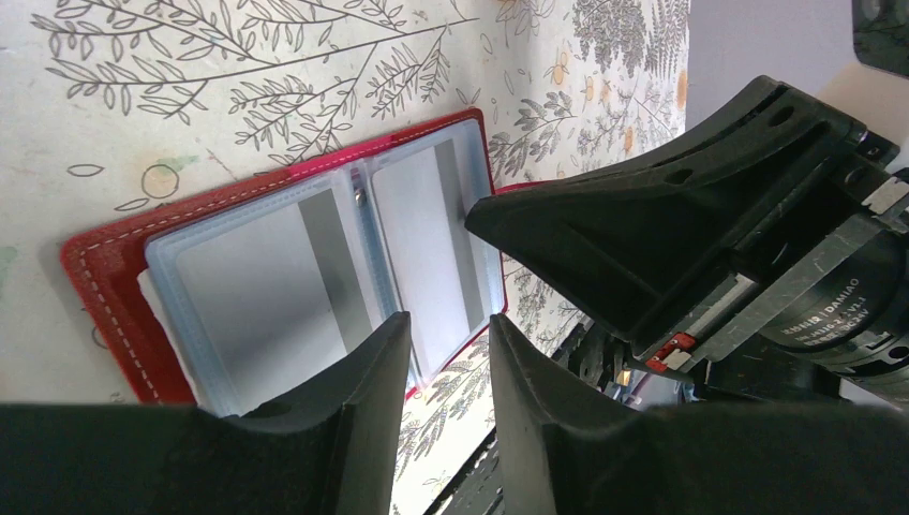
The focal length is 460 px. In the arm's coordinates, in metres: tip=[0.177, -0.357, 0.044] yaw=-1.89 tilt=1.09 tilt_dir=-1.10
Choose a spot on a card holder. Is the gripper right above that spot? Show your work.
Card holder: at (282, 278)
Going straight down, the gripper lands at: (387, 305)
Error right in the image ≈ -0.042 m
Error up in the image ≈ 0.018 m
Image right, in the arm's axes = (cos(yaw), sin(yaw)) = (cos(-1.89), sin(-1.89)) = (-0.314, -0.949)
Image up, in the arm's axes = (-sin(yaw), cos(yaw)) = (0.949, -0.314)
Move = error right × image right + error up × image up = -0.042 × (-0.314, -0.949) + 0.018 × (0.949, -0.314) = (0.030, 0.034) m
New position = tip + move = (0.177, -0.357) + (0.030, 0.034) = (0.207, -0.323) m
Length of the move = √(0.030² + 0.034²) = 0.045 m
Lined up (within 0.02 m)? 0.045 ≥ 0.02, so no
